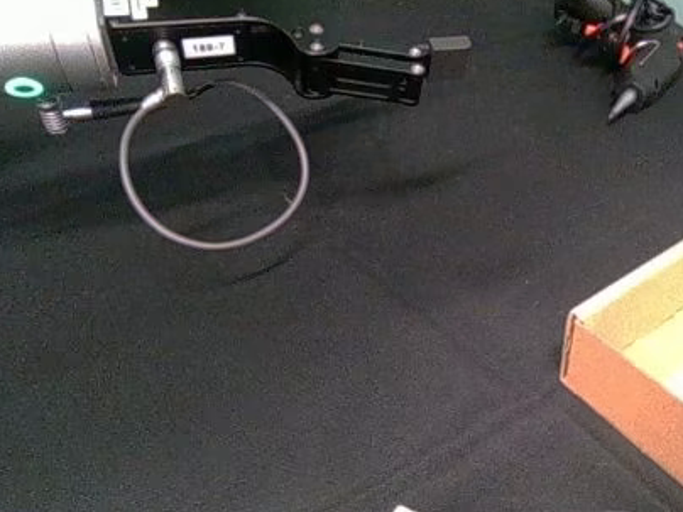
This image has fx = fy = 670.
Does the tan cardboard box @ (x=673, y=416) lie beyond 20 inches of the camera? Nope.
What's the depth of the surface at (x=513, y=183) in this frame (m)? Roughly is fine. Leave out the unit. 0.38
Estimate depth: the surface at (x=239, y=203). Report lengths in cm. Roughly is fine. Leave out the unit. 38
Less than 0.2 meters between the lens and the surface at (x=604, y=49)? Nope.
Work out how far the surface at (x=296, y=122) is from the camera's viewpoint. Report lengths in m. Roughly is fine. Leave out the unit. 0.45
